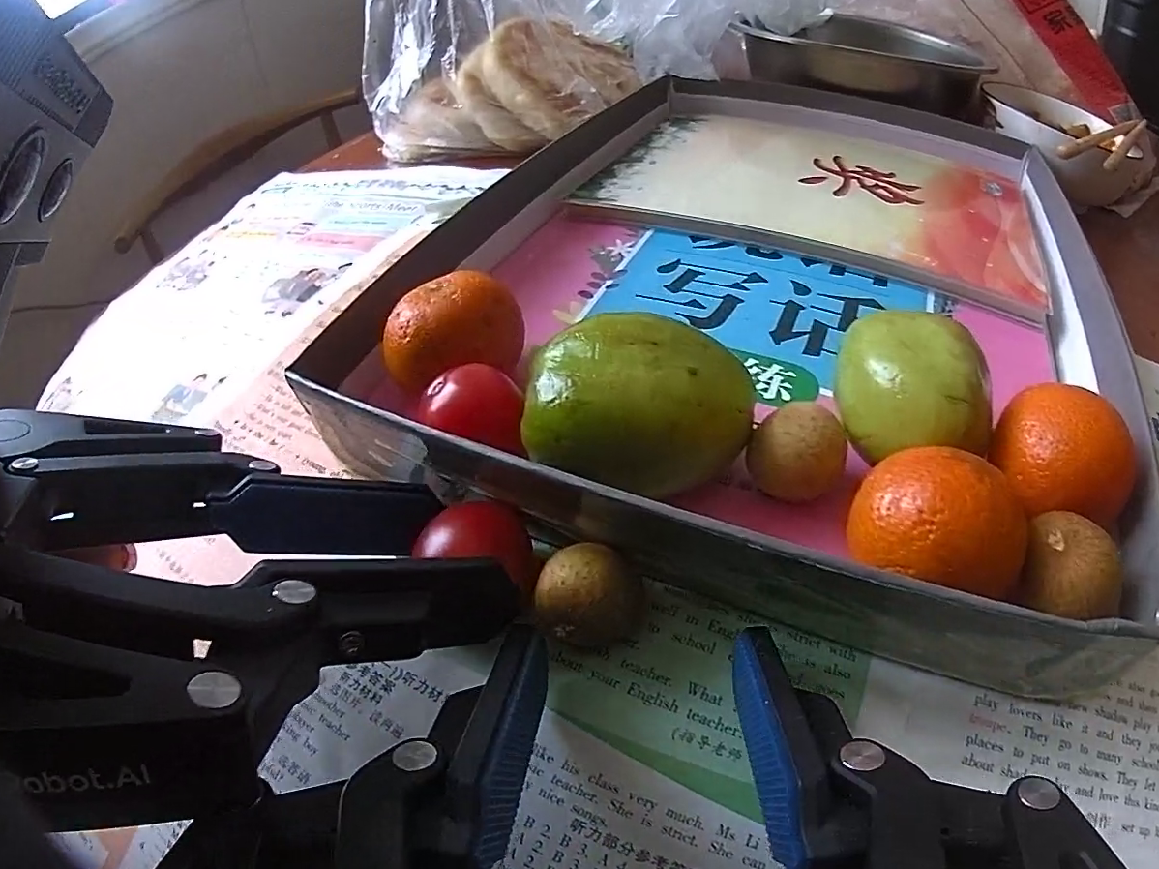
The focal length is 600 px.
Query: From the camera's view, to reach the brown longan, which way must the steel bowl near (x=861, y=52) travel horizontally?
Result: Left.
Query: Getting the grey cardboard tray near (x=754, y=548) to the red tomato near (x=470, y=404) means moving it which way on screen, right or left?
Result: Left.
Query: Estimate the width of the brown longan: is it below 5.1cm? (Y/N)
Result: Y.
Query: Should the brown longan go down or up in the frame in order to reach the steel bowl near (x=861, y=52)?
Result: Up.
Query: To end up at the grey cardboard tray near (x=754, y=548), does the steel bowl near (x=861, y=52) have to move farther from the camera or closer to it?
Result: Closer.
